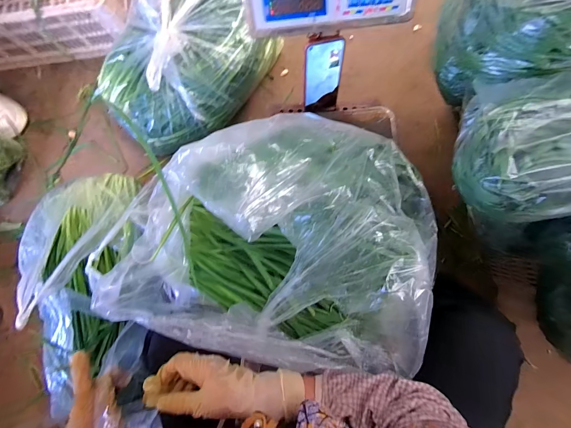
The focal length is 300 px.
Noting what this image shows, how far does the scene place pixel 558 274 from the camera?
389 mm

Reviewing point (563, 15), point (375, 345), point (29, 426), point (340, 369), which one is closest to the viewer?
point (563, 15)

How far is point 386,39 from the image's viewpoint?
835 mm

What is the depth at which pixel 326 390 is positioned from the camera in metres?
0.372

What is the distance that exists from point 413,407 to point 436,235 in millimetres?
210

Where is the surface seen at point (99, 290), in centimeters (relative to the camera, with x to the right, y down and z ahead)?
(-27.2, 11.3, 43.8)

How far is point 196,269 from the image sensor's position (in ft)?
1.725

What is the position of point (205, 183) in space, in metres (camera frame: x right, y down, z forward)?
(-0.113, -0.043, 0.422)

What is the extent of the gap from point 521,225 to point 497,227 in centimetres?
2.9

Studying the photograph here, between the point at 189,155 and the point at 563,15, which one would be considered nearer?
the point at 563,15

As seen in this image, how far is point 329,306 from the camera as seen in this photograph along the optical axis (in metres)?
0.447

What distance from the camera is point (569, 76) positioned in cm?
31.7

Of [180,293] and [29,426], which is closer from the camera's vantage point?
[180,293]

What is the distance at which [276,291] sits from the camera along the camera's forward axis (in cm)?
45.5

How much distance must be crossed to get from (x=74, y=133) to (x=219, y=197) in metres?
0.809

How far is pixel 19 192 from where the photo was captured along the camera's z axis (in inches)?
37.21

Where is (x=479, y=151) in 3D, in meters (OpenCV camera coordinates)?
(0.208, -0.067, 0.321)

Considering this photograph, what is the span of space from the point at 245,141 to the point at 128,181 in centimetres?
34.3

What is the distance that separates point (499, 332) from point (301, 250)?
0.290 meters

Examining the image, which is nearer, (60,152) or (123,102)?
(123,102)

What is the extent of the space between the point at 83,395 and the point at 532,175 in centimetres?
55.6

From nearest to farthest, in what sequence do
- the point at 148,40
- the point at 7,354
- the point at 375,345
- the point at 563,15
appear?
1. the point at 563,15
2. the point at 375,345
3. the point at 148,40
4. the point at 7,354

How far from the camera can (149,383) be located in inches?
14.82
